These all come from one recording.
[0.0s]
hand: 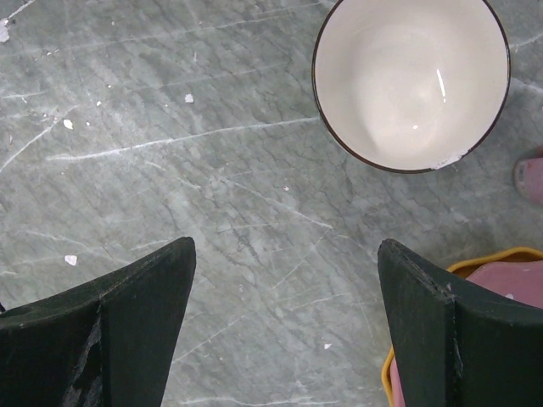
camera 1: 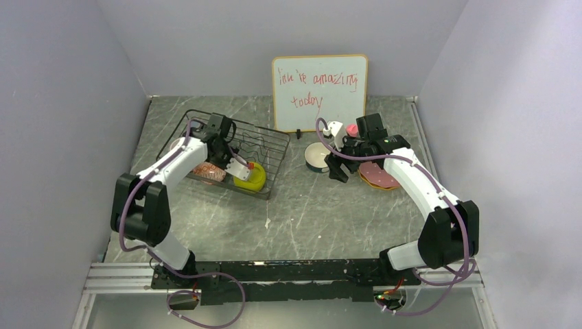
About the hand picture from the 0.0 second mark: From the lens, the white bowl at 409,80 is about 25 cm away.
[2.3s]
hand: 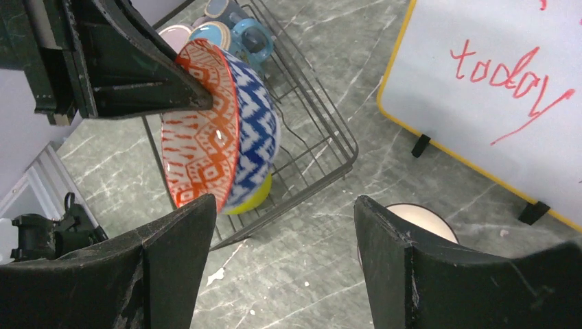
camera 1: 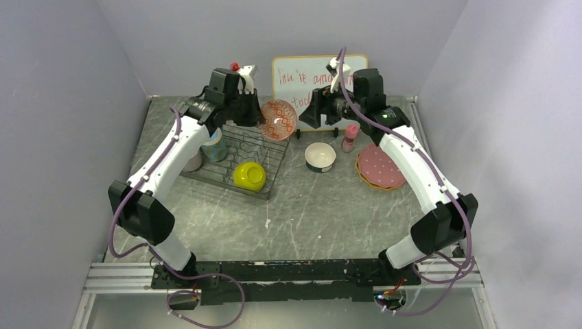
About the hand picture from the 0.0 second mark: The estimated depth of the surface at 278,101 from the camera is 27 cm.
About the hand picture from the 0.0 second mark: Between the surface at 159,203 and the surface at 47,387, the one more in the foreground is the surface at 47,387.
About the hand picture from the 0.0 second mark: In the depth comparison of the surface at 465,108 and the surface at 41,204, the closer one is the surface at 465,108.
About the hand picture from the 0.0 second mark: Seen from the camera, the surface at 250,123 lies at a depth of 28 cm.
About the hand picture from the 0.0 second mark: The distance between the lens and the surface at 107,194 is 30 cm.
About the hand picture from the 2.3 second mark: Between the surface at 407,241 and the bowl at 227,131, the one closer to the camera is the surface at 407,241.
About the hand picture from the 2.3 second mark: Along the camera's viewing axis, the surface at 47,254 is 47 cm out.
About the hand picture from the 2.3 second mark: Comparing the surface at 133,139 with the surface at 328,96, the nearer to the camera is the surface at 328,96.
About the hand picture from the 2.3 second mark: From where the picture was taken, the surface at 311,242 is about 44 cm away.
